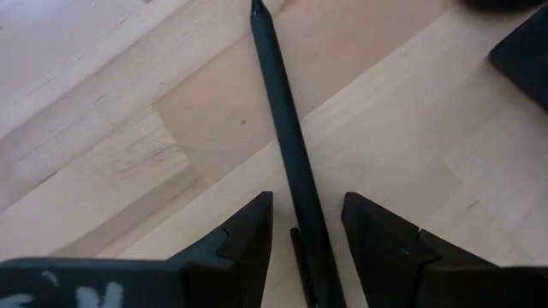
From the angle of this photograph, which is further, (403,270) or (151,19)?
(151,19)

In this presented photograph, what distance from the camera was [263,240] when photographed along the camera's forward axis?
0.081 m

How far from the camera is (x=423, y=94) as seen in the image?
11.3cm

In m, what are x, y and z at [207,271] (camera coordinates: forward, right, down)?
(0.041, -0.010, 0.017)

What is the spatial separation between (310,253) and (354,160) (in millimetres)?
40

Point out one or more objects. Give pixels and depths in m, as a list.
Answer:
- thin dark pen (282,120): 0.112 m

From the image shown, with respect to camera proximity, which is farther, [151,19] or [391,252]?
[151,19]

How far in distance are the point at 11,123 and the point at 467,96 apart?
7.86 inches

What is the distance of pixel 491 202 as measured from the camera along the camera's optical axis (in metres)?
0.103

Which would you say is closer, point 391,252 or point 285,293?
point 391,252

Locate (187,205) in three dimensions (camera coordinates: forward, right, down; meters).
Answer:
(0.113, -0.036, 0.020)

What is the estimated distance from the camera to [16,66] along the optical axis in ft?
0.432

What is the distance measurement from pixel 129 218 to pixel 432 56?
0.470 ft

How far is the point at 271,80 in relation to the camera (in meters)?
0.116

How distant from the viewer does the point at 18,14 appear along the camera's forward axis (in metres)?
0.137

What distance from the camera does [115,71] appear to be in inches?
5.00

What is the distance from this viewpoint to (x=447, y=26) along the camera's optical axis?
0.386 ft

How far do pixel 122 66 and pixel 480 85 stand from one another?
155 millimetres
